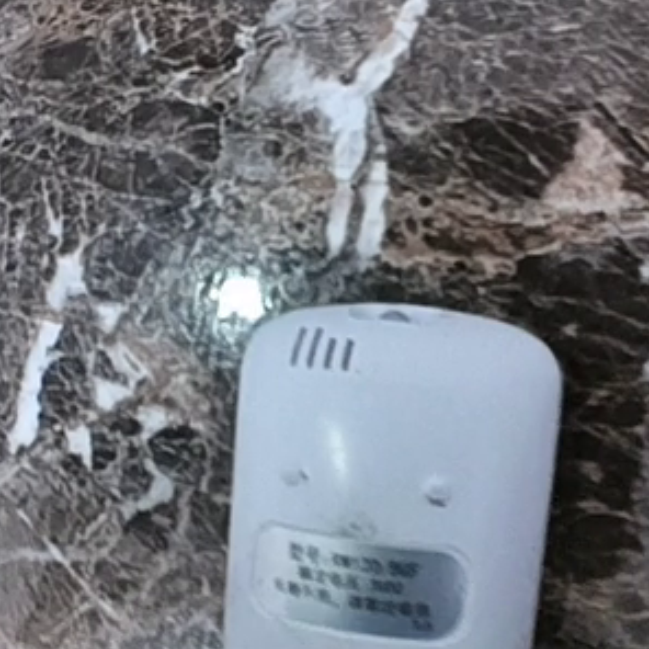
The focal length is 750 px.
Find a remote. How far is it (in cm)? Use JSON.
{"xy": [376, 560], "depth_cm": 8.9}
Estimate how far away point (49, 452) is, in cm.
12.5
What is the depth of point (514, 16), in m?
0.113
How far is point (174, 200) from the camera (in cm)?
12.3
